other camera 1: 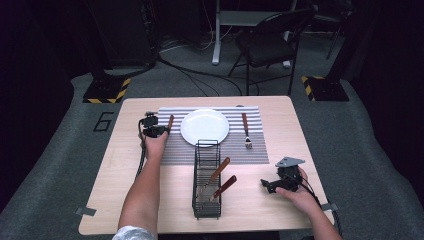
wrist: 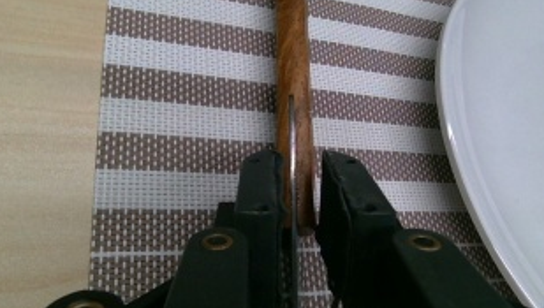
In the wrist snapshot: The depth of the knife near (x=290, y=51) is 11.4 centimetres.
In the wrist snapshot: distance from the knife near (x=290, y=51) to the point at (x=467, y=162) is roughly 6.9 centimetres
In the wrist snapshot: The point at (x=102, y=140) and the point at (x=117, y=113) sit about 0.9 centimetres from each other.
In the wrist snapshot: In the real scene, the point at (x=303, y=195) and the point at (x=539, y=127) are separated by 12.9 centimetres, point to point.
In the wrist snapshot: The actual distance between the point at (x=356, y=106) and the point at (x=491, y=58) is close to 7.4 centimetres.
